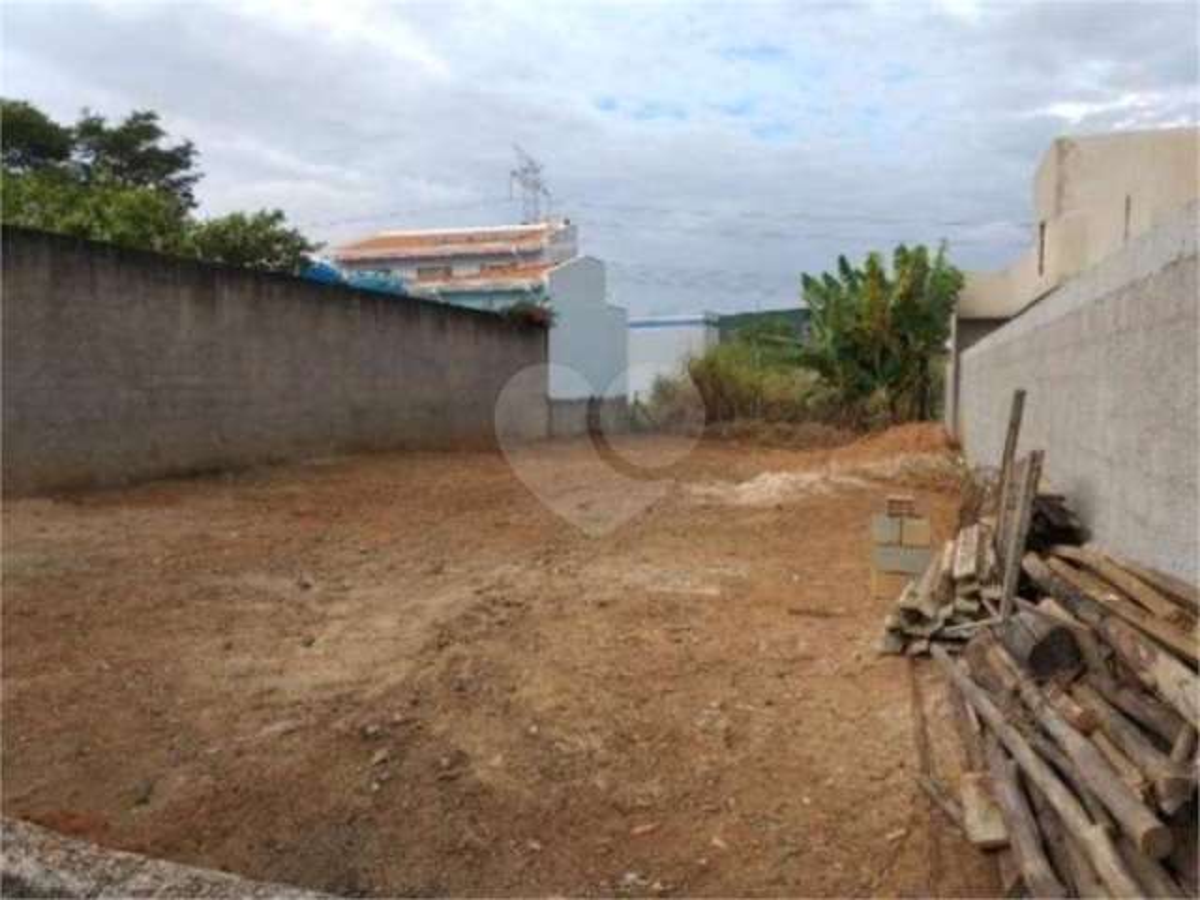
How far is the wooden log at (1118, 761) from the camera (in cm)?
236.3
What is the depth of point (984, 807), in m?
2.732
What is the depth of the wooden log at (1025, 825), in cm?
252.1
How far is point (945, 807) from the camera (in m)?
2.942
